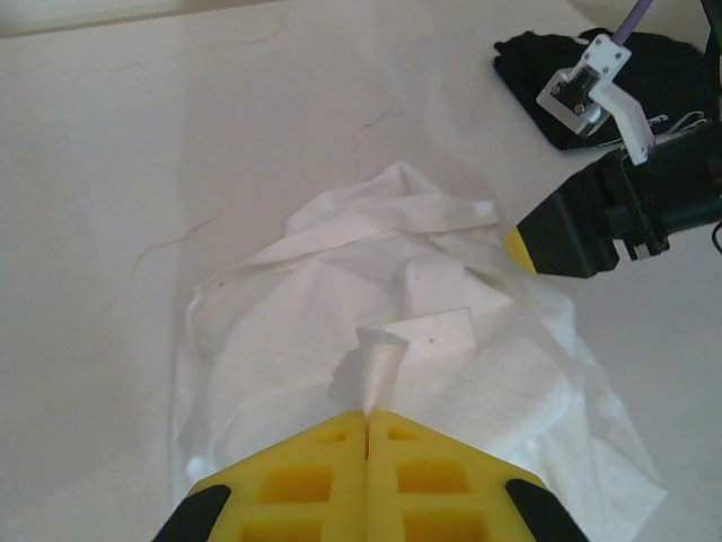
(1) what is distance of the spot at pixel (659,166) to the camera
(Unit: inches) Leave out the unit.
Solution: 10.0
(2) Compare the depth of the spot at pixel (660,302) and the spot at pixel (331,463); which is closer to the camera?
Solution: spot at pixel (331,463)
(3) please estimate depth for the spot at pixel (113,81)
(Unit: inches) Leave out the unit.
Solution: 17.0
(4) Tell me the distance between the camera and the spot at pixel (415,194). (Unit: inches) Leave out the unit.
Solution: 16.9
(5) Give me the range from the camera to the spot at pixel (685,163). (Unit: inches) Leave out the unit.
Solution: 9.7
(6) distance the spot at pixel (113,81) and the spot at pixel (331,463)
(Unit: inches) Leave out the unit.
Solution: 19.1
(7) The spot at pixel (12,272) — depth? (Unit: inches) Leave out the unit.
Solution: 12.8
